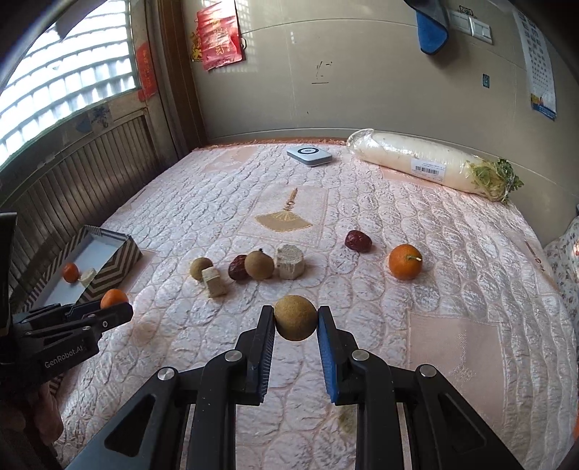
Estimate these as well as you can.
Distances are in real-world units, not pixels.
- need distance the point at <270, 197> to the point at <444, 331>
A rough figure will do.
- 28 centimeters
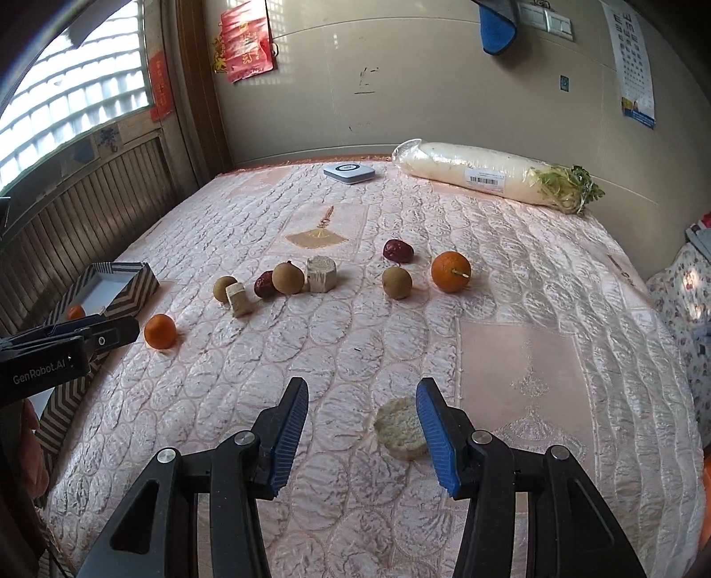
- need distance the point at <329, 363> to the point at <452, 194>
A rough figure will do.
- 31 centimeters
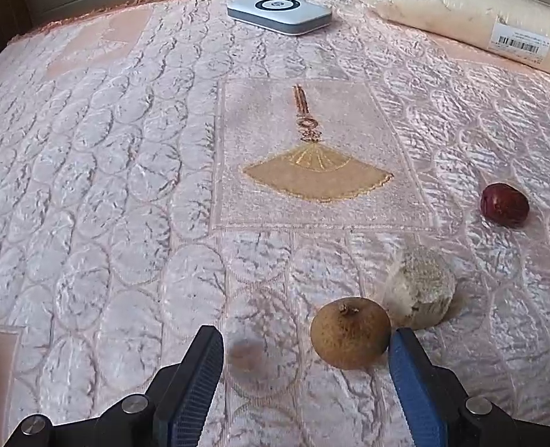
- need distance the point at <412, 42> to the point at <238, 59>
A rough figure will do.
- 15 centimeters
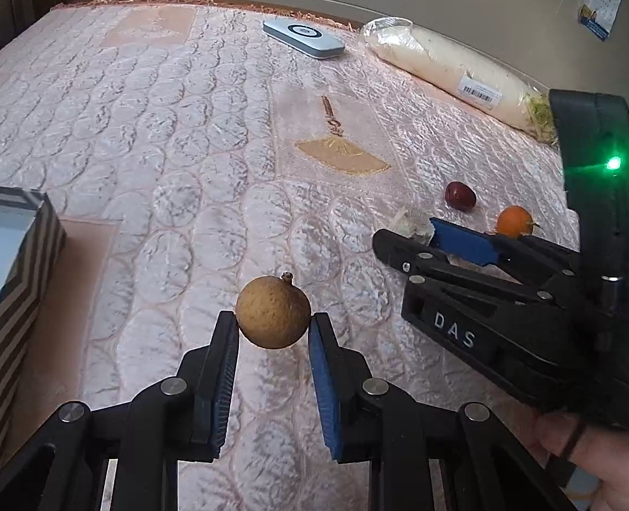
- need distance the point at <281, 205> to the point at <155, 79>
A rough figure will do.
- 18 centimeters
